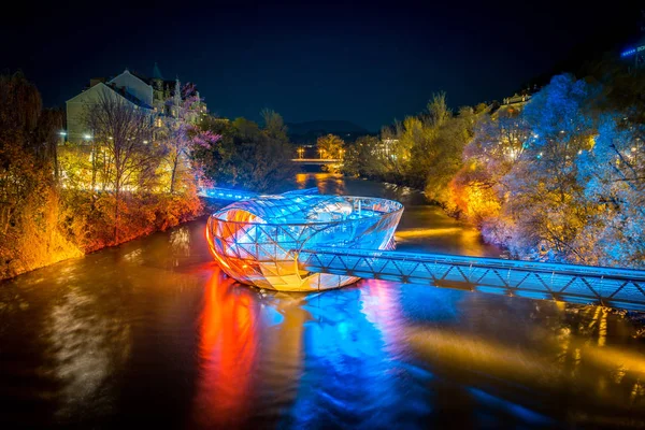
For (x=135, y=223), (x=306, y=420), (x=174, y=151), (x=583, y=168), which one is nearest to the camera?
(x=306, y=420)

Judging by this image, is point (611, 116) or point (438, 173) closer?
point (611, 116)

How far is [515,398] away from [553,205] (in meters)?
12.7

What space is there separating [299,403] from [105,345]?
7782 mm

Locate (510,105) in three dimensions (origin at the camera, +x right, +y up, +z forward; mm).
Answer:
(25514, 14841, 59125)

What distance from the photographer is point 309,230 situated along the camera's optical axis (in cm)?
1902

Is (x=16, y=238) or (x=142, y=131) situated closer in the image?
(x=16, y=238)

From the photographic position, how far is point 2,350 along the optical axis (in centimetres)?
1467

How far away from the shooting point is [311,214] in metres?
23.8

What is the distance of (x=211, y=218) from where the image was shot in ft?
69.1

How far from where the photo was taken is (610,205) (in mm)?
17500

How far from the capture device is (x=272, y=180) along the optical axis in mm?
57969

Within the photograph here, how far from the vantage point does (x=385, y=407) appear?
37.4ft

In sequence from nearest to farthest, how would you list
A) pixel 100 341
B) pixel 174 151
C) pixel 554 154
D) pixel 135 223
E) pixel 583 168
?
pixel 100 341, pixel 583 168, pixel 554 154, pixel 135 223, pixel 174 151

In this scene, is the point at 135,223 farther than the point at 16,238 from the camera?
Yes

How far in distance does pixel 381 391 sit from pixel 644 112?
13761mm

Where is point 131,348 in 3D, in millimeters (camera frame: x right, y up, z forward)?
(-6571, -4609, 14969)

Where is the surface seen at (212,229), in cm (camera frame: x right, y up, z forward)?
(-517, -68, 2039)

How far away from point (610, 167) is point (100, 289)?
23042mm

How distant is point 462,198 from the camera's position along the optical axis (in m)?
38.8

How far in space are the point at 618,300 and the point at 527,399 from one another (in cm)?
415

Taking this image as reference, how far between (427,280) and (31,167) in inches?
833

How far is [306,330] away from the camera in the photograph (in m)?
16.2
